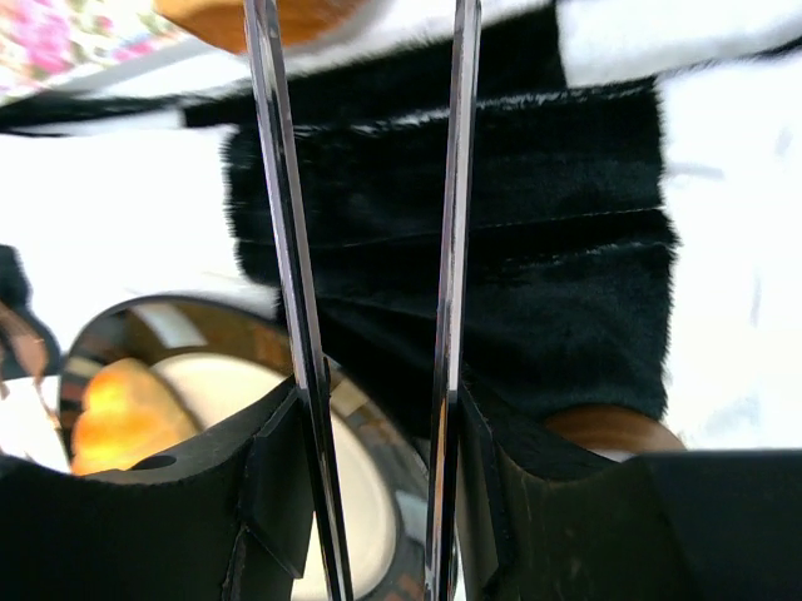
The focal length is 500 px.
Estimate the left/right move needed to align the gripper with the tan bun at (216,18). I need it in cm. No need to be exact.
5 centimeters to the left
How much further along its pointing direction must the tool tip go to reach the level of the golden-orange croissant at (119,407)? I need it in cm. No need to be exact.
3 centimeters
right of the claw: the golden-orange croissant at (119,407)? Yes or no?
no
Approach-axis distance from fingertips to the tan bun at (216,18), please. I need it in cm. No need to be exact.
9 centimeters
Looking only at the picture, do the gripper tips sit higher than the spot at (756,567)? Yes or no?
yes
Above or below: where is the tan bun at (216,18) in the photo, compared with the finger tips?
above
